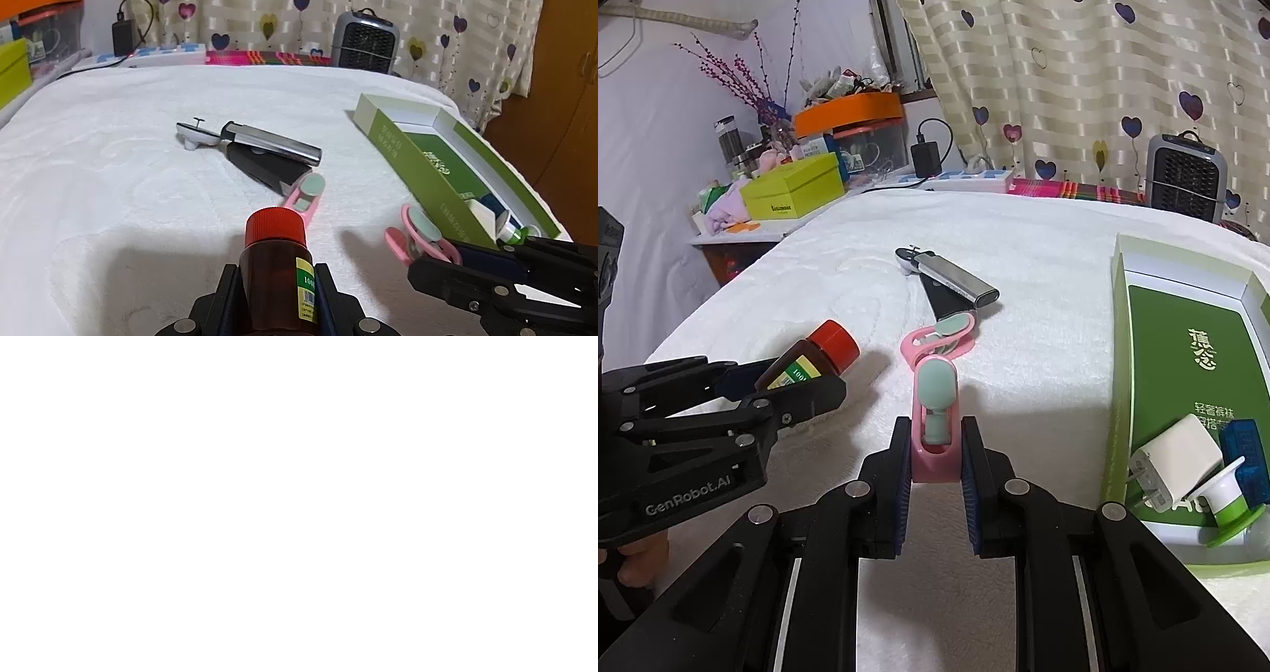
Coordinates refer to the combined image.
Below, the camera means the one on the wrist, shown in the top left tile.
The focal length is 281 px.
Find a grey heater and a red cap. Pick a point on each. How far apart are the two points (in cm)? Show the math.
Grey heater: pixel (365, 44), depth ~ 41.8 cm
Red cap: pixel (276, 227), depth ~ 11.4 cm
Gap across the image ~ 32.5 cm
Depth gap = 41.8 - 11.4 = 30.4 cm
Total distance = sqrt(gap across the image**2 + depth gap**2) = sqrt(32.5**2 + 30.4**2) = 44.5 cm
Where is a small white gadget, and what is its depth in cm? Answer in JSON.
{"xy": [197, 134], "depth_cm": 22.1}
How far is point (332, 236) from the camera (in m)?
0.187
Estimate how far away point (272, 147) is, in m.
0.207
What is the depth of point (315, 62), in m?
0.534
